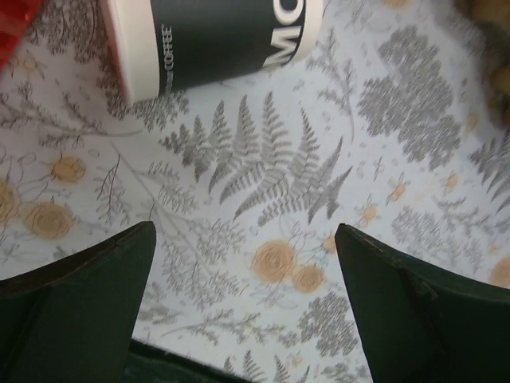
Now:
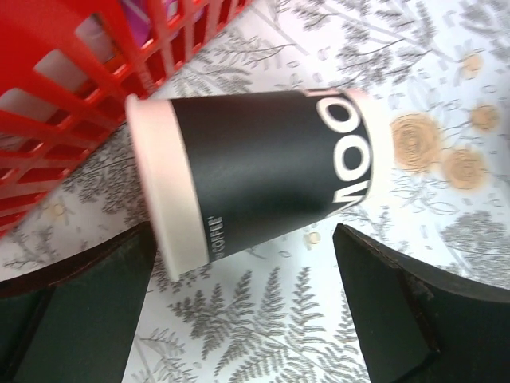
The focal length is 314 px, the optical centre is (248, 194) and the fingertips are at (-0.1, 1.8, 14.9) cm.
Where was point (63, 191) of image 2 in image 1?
[29, 44]
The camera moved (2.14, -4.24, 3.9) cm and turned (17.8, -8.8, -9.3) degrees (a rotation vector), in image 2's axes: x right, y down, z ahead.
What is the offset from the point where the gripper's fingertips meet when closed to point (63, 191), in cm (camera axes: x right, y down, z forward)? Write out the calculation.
Same point in image 1: (29, 44)
Lens distortion: small
Corrected for the turn = (29, 44) rotated by (-17.8, 8.8, 9.3) degrees = (126, 135)
Disparity in x = 126 − 63 = 63 px
Pixels from centre = 126 − 248 = -122 px
Depth = (focal length × move right − pixels from centre × move ahead) / disparity = (314 × 2.14 − (-122) × 3.9) / 63 = (671.96 − (-475.8)) / 63 = 1147.76 / 63 = 18.2 cm
Right of the camera ≈ -10.9 cm
Down from the camera ≈ -0.1 cm
From the fingertips = (right, down, depth) − fingertips = (-10.9, -0.1, 18.2) − (-0.1, 1.8, 14.9) = (-10.8, -1.9, 3.3) cm
If I closed now, would that point be between the fingertips? no
